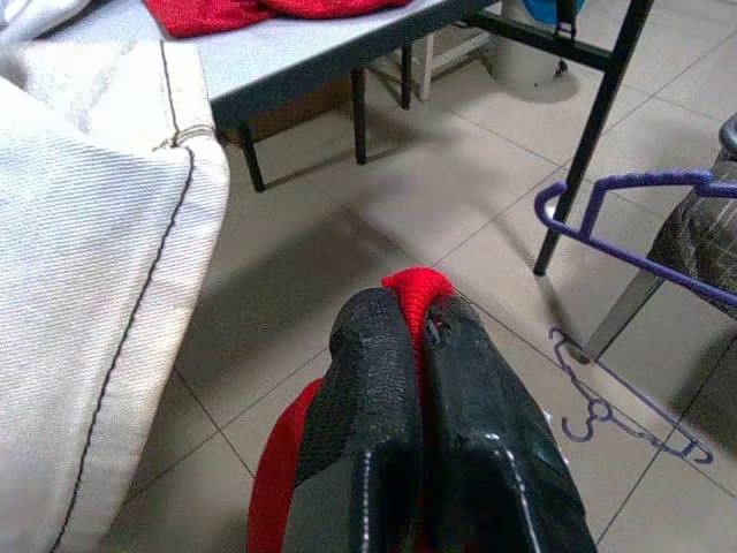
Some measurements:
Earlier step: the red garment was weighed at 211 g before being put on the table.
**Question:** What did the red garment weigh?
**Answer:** The red garment weighed 211 g.

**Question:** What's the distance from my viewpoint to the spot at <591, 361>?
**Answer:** I'd estimate 85.7 centimeters.

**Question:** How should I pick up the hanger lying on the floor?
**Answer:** Grip it by its frame and lift gently so the thin plastic doesn't bend or snap.

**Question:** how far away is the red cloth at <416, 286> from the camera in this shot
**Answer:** Roughly 8.9 centimeters from the viewpoint.

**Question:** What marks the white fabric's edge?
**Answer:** A line of dark stitching runs along the edge of the white fabric.

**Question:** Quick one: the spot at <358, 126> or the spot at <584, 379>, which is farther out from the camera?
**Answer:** The spot at <358, 126>, by depth.

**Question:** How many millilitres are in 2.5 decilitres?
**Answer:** 250 millilitres

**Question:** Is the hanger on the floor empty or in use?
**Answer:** Empty, lying flat

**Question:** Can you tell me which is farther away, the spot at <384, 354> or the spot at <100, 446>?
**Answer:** I'd go with the spot at <100, 446>.

